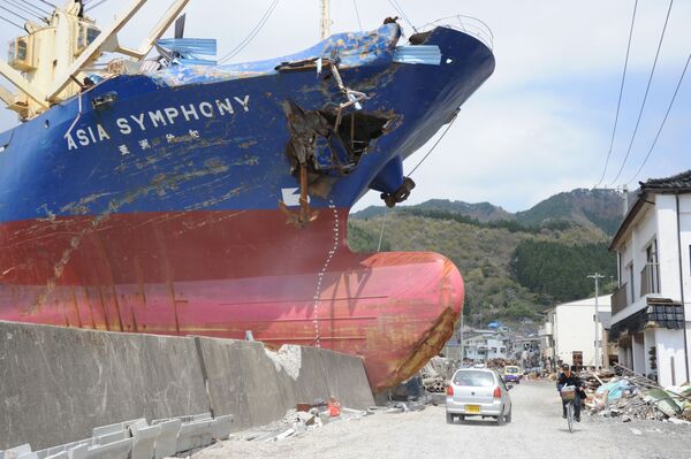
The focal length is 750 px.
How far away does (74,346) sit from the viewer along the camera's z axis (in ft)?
21.5

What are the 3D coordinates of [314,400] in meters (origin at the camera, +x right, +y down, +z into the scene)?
(-0.53, 2.99, 13.09)

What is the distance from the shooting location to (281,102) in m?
15.7

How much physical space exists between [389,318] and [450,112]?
609 cm

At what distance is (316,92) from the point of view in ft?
51.1

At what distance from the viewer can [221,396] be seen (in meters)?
9.58

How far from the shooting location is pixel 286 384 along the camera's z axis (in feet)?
39.7

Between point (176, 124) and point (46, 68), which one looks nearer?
point (176, 124)

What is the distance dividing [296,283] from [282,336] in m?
1.16

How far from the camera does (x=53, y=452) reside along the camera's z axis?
5805 millimetres

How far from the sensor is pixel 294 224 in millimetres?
16109

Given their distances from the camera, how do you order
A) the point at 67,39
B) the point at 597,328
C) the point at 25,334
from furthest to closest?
1. the point at 597,328
2. the point at 67,39
3. the point at 25,334

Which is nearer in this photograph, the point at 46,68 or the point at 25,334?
the point at 25,334

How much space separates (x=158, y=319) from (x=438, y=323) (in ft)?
20.4

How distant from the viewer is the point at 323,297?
15.5 m

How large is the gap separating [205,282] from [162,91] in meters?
4.19

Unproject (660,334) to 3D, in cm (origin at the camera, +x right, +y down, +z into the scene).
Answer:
(885, 294, 2109)

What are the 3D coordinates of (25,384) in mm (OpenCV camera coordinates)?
(-2449, 1191, 5754)

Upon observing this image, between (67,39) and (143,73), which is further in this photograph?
(67,39)

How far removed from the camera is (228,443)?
8914 mm

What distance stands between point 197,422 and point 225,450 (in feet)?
1.47

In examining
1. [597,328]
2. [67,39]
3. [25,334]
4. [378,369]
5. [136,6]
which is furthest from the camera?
[597,328]

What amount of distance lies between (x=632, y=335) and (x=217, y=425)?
795 inches
